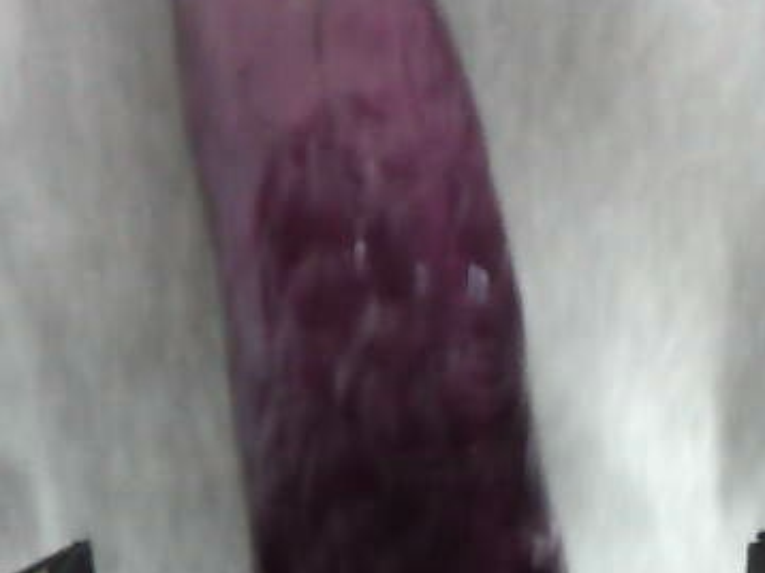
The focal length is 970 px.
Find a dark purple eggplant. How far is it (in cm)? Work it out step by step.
Pixel: (389, 503)
Edge pixels: (231, 388), (523, 346)
Size in pixels = sqrt((523 - 231)^2 + (388 - 346)^2) = 295 px
Physical size ≈ 3.8 cm
Depth = focal length * physical size / size in pixels = 970 * 3.8 / 295 = 12.5 cm
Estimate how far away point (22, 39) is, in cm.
14.3
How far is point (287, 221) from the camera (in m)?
0.114
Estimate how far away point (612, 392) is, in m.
0.149
